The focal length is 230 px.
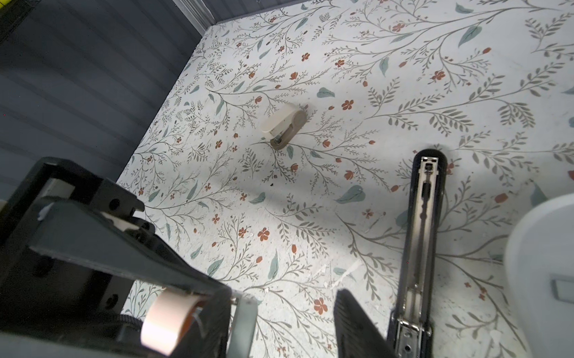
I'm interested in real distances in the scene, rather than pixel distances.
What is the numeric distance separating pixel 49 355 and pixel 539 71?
39.3 cm

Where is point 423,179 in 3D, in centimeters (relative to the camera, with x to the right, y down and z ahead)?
(12.5, 0.0, 21.4)

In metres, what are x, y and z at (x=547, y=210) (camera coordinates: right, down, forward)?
(0.155, 0.017, 0.141)

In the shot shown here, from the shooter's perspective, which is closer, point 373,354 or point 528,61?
point 373,354

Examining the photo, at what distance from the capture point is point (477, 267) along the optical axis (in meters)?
0.196

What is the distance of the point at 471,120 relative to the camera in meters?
0.239

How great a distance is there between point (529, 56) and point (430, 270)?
0.233m

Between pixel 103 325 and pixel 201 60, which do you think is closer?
pixel 103 325

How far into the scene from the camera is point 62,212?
0.314 ft

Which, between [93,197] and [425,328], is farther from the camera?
[425,328]

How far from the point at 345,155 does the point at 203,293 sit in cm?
23.3

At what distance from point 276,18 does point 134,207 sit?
496 millimetres

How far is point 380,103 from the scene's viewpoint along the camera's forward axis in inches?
11.65

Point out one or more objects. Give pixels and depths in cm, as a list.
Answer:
- small cream-and-taupe mini stapler (284, 126): 32.5 cm

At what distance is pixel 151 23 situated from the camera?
58.6cm

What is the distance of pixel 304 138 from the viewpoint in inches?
13.15

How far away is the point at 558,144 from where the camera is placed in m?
0.201

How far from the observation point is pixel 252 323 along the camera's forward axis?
0.094 metres
